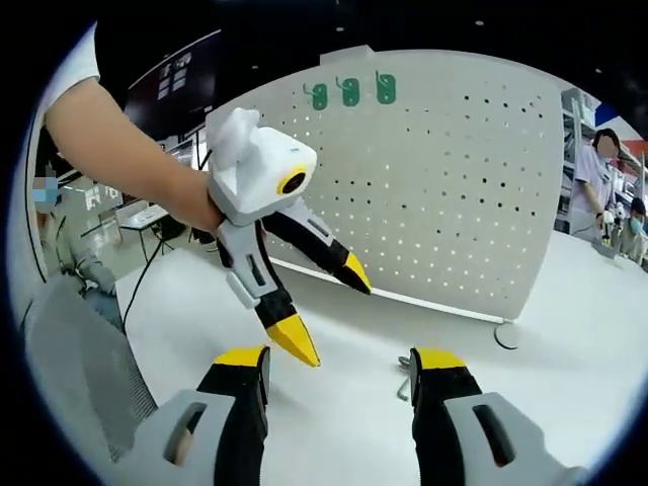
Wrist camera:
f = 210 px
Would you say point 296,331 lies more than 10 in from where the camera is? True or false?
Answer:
False
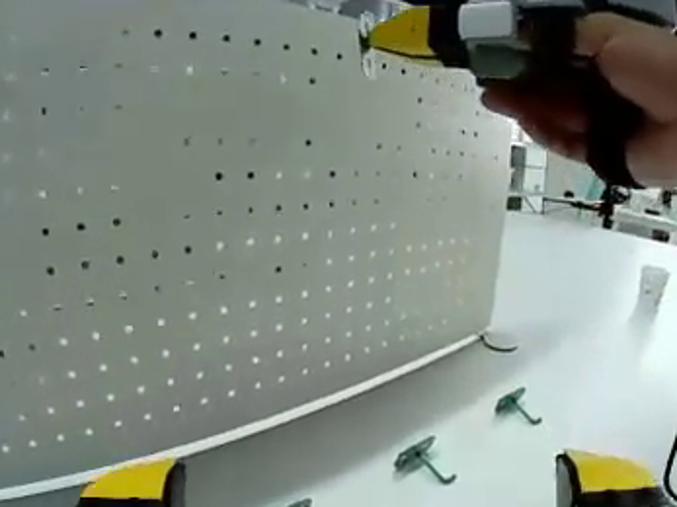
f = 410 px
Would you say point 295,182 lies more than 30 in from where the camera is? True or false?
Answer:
False
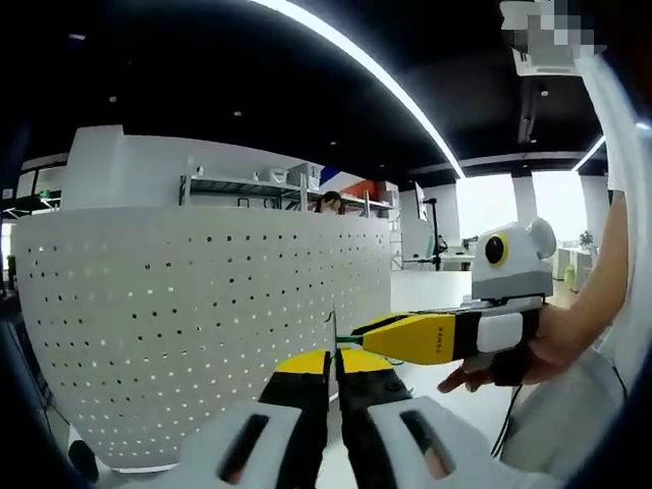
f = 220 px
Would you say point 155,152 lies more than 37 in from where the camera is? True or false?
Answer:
True
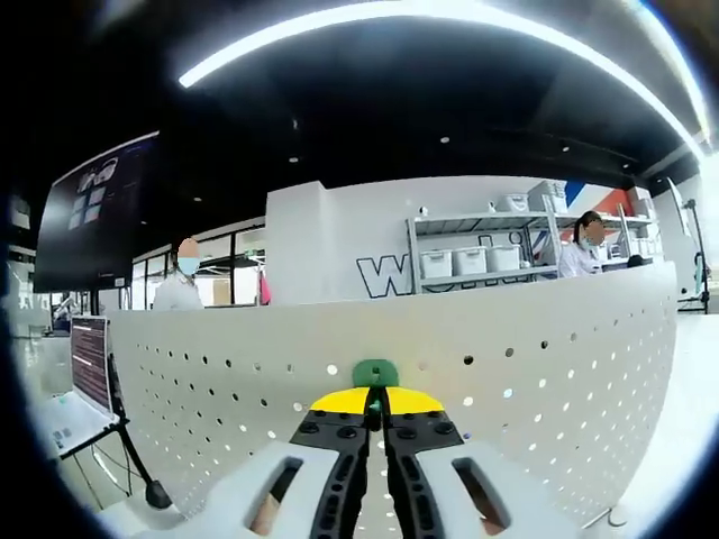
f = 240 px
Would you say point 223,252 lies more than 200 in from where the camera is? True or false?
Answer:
False
